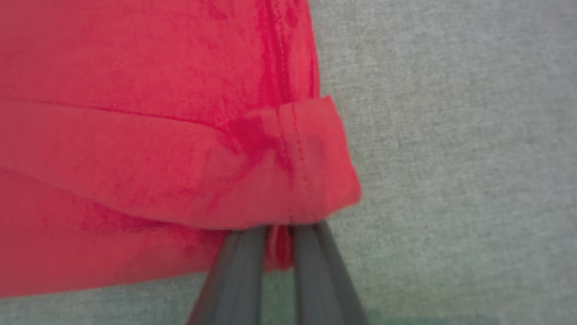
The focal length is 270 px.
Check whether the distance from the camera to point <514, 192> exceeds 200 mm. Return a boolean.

false

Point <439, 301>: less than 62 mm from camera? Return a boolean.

false

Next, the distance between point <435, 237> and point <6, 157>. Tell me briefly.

The distance separating point <435, 237> and point <6, 157> is roughly 156 mm.

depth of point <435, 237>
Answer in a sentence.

From the look of it, point <435, 237> is 95 mm from the camera.

